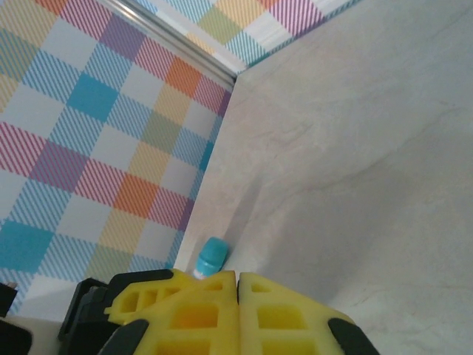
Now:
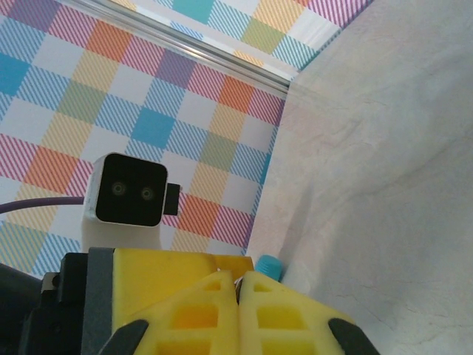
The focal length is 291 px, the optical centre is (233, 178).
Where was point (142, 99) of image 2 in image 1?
[82, 63]
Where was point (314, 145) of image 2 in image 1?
[263, 140]
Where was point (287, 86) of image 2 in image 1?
[234, 79]
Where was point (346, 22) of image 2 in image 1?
[299, 33]
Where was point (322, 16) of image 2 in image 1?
[279, 22]
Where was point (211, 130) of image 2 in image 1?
[155, 110]
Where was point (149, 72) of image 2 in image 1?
[93, 34]
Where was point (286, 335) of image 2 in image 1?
on the gripper
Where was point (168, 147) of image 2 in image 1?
[109, 121]
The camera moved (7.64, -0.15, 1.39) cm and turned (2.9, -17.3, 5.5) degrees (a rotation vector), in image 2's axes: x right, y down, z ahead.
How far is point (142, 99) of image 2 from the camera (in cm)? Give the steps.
Match in image 1: (82, 63)
Lens distortion: small
Corrected for the turn = (82, 63) rotated by (-2.9, 17.3, -5.5) degrees = (174, 100)
Shift in x = 174 − 142 = 32 px
Pixels from centre = 174 − 233 = -59 px
Depth = (focal length × move right − pixels from centre × move ahead) / shift = (291 × 7.64 − (-59) × 1.39) / 32 = (2223.24 − (-82.01)) / 32 = 2305.25 / 32 = 72.0 cm
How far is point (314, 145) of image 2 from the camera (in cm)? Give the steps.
Match in image 1: (263, 140)
Lens distortion: small
Corrected for the turn = (263, 140) rotated by (-2.9, 17.3, -5.5) degrees = (354, 145)
Shift in x = 354 − 314 = 40 px
Pixels from centre = 354 − 233 = 121 px
Depth = (focal length × move right − pixels from centre × move ahead) / shift = (291 × 7.64 − 121 × 1.39) / 40 = (2223.24 − 168.19) / 40 = 2055.05 / 40 = 51.4 cm
